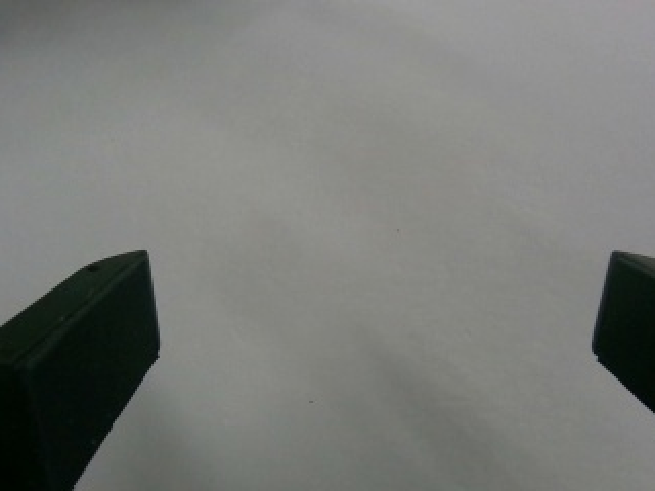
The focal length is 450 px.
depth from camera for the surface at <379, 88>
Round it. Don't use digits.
Twenty-two centimetres.
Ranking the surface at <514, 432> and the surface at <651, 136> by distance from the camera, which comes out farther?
The surface at <651, 136>.
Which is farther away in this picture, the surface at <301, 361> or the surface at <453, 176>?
The surface at <453, 176>.
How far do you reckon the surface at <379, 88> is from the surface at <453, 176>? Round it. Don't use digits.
Six centimetres.
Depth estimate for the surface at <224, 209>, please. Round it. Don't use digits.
Nineteen centimetres.
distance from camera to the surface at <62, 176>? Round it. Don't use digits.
Twenty-one centimetres.
